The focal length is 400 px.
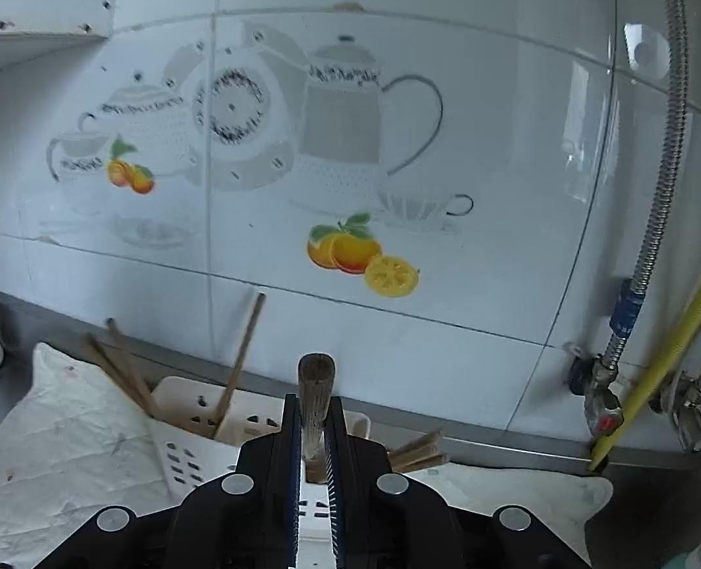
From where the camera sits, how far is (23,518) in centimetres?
27.1

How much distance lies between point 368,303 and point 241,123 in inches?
7.63

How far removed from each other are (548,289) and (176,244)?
0.352m

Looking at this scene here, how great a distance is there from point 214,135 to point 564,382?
402mm

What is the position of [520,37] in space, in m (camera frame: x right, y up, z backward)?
(0.134, 0.188, -0.243)

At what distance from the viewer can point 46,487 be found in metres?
0.319

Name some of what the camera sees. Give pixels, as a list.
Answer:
- holder [192, 425]

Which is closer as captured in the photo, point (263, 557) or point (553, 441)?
point (263, 557)

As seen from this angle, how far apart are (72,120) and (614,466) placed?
717mm

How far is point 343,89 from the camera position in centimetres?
28.8

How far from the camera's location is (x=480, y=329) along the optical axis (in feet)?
1.138

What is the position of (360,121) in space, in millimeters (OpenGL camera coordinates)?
(10, 128, -296)

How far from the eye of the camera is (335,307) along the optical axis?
0.367 meters

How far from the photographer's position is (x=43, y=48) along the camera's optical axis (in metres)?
0.268

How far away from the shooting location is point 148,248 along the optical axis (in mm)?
382

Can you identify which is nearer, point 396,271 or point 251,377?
point 396,271

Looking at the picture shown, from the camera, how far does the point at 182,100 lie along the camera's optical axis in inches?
12.25

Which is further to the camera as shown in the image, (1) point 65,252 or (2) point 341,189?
(1) point 65,252
